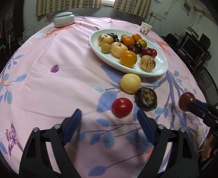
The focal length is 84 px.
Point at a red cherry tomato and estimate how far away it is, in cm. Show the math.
Location: (122, 107)
Endpoints: (114, 115), (129, 99)
Size in the image = sqrt((129 - 114)^2 + (115 - 99)^2) = 22 px
Real size ≈ 3.2 cm
Depth = focal length * real size / size in the image = 84 * 3.2 / 22 = 12.2 cm
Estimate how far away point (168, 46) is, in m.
0.402
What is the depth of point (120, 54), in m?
0.195
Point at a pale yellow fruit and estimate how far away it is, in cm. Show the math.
Location: (130, 83)
Endpoints: (121, 78), (139, 88)
Size in the image = sqrt((139 - 121)^2 + (88 - 78)^2) = 21 px
Real size ≈ 3.6 cm
Depth = focal length * real size / size in the image = 84 * 3.6 / 21 = 14.4 cm
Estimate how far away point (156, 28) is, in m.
0.929
